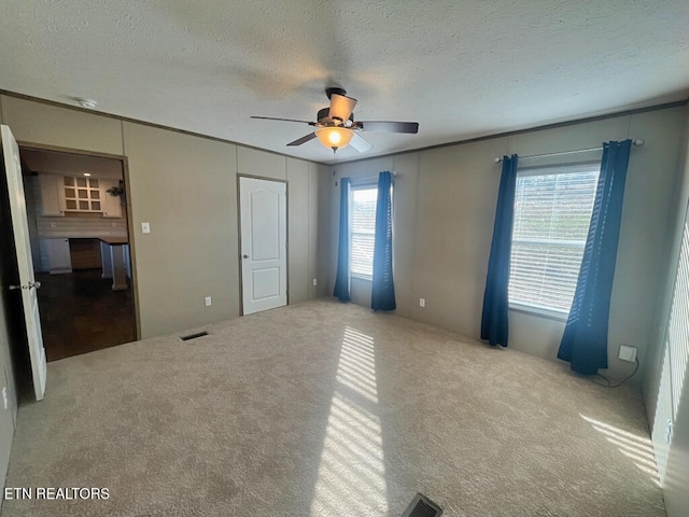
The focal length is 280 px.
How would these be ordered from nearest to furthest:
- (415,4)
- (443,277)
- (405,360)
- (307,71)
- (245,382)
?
(415,4) < (307,71) < (245,382) < (405,360) < (443,277)

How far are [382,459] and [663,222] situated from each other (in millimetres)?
2967

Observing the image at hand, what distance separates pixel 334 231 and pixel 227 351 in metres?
2.75

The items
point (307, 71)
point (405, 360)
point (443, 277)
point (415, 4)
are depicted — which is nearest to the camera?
point (415, 4)

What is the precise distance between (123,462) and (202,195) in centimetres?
286

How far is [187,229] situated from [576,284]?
4337 millimetres

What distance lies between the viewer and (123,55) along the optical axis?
180cm

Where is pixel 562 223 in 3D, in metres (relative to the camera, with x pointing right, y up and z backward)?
(2.22, 0.36, -2.89)

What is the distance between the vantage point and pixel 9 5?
4.56 ft

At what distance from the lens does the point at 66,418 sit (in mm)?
2004

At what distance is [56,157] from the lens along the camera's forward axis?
4.93 metres

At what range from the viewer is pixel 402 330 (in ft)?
12.5

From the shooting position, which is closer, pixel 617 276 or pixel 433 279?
pixel 617 276

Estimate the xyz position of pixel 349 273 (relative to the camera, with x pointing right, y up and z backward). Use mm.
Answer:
(83, -250, -4898)

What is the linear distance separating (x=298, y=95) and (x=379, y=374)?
256 centimetres

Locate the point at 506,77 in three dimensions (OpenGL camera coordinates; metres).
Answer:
(1.14, 1.28, -2.00)

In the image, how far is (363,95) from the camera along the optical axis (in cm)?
233

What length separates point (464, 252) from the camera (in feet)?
11.8

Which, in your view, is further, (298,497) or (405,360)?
(405,360)

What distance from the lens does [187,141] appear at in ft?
11.2

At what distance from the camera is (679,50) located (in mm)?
1635

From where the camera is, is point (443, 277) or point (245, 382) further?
point (443, 277)

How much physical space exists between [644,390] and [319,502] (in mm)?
2848
